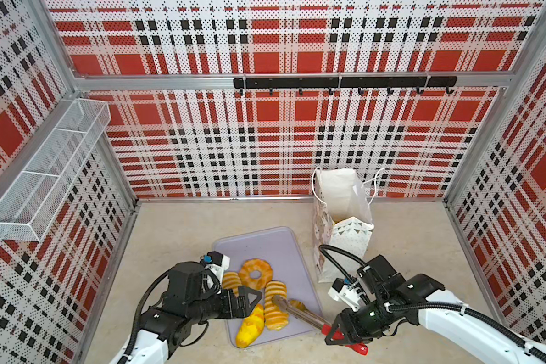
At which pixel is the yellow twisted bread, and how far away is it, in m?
(252, 326), 0.886 m
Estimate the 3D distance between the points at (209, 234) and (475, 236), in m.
0.894
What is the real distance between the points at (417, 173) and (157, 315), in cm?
100.1
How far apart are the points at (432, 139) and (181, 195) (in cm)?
90.2
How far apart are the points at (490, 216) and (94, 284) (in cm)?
125.2
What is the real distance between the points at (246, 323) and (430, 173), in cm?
83.5
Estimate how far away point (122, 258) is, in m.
1.087
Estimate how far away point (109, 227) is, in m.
1.134
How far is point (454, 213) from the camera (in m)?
1.254
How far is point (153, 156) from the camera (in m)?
1.135
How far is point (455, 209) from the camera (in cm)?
125.4
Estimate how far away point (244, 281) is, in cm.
98.7
